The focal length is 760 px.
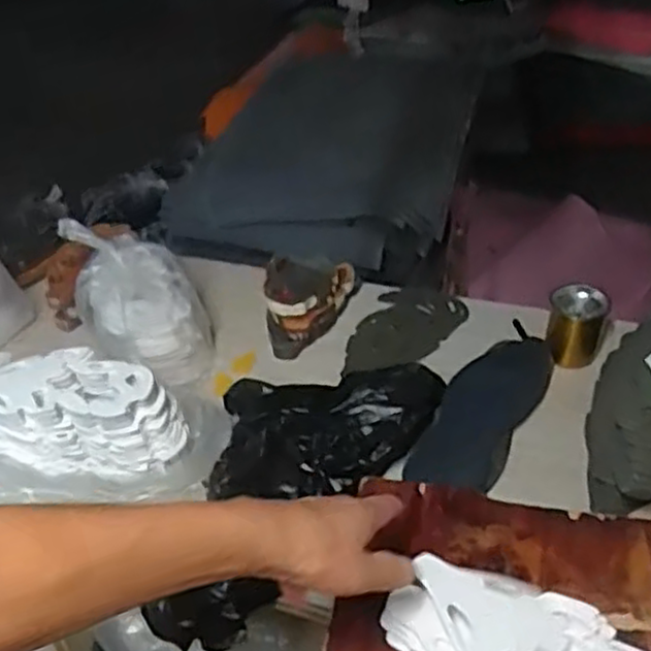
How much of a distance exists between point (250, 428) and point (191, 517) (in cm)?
45.0

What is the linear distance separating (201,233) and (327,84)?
516 millimetres

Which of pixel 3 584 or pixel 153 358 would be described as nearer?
pixel 3 584

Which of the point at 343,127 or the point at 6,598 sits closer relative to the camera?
the point at 6,598

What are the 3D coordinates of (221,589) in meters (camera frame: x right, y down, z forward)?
(-0.106, 0.268, 0.759)

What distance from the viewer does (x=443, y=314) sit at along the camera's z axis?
3.824 ft

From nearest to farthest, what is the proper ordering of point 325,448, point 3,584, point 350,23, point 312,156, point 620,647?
point 3,584, point 620,647, point 325,448, point 312,156, point 350,23

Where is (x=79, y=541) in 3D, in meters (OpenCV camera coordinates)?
(-0.138, 0.121, 0.417)

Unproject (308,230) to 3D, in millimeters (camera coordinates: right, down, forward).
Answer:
(-38, -211, 1704)

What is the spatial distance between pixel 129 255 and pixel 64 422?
0.300m

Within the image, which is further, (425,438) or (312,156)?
(312,156)

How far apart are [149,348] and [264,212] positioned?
2.651ft

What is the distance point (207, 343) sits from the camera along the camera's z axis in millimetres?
1081

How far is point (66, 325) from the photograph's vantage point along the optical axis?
1.170 metres

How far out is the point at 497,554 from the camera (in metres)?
0.681

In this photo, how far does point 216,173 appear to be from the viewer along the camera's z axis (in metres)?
1.858

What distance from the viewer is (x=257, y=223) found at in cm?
175.7

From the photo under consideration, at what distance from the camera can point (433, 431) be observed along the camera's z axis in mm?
947

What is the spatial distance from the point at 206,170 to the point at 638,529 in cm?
149.3

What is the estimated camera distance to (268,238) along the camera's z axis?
68.94 inches

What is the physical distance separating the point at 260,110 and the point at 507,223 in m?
0.868

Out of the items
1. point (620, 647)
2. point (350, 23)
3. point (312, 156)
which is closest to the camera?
point (620, 647)

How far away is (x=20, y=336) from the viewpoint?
1170 mm
